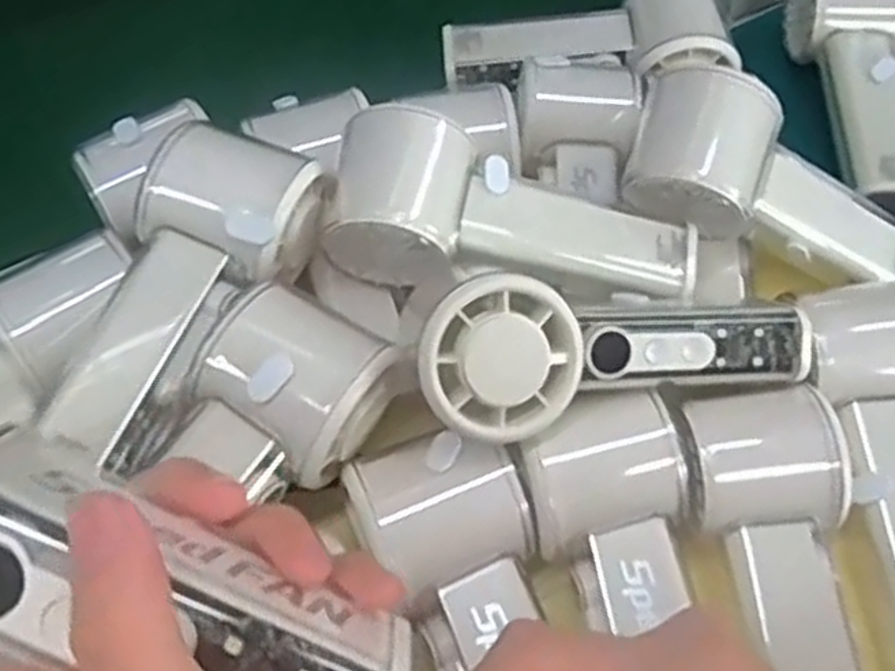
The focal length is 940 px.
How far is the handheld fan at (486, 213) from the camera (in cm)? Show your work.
Edge pixels: (337, 181), (696, 266)
Physical size: about 14.9 cm
Size in pixels = sqrt((696 - 337)^2 + (266 - 181)^2) = 369 px
Depth = focal length * physical size / size in pixels = 940 * 14.9 / 369 = 38.0 cm
